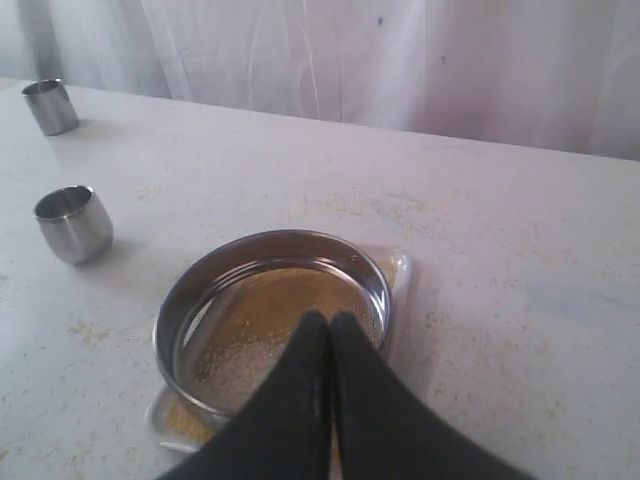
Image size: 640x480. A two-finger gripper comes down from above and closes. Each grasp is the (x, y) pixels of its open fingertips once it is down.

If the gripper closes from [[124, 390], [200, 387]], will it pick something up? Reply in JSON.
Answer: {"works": false, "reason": "off_balance"}

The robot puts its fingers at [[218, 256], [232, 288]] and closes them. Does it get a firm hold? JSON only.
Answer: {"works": true}

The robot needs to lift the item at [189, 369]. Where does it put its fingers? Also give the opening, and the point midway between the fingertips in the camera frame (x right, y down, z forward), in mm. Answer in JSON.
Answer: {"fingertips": [[313, 305], [390, 283]], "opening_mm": 79, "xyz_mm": [33, 73, 481]}

